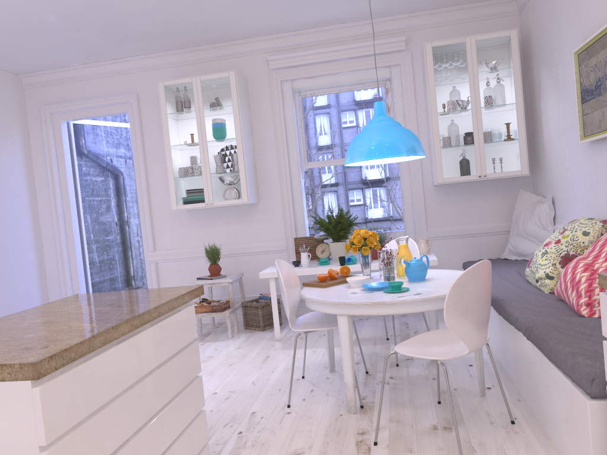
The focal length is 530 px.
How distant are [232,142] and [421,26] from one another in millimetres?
2187

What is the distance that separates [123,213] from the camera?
21.9 ft

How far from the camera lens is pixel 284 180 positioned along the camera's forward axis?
5.51 metres

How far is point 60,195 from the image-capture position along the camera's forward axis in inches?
235

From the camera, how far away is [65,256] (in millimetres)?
5977

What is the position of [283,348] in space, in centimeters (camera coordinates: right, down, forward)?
(-17, 100, 438)

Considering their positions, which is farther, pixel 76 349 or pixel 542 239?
pixel 542 239

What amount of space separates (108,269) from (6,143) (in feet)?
6.00

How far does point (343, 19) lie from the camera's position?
5138 millimetres

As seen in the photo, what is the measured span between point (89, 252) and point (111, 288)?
1.78 feet

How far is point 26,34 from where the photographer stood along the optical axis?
4.70 m

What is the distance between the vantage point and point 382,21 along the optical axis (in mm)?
5206

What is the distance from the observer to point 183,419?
2.11 metres

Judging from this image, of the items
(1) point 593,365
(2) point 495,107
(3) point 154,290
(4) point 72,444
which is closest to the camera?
(4) point 72,444

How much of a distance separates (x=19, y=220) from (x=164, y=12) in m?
2.85

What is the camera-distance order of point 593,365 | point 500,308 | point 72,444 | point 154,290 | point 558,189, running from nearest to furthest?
1. point 72,444
2. point 593,365
3. point 154,290
4. point 500,308
5. point 558,189

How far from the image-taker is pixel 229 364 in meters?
4.07

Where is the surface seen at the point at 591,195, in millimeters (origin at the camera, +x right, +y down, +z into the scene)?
(1991, -219, 3629)

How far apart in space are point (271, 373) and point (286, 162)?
8.07 feet

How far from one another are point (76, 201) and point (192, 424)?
4.66 meters

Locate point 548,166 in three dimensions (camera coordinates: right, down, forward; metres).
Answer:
(2.13, -0.53, 4.56)

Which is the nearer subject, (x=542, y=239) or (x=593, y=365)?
(x=593, y=365)

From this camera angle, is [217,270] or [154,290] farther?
[217,270]
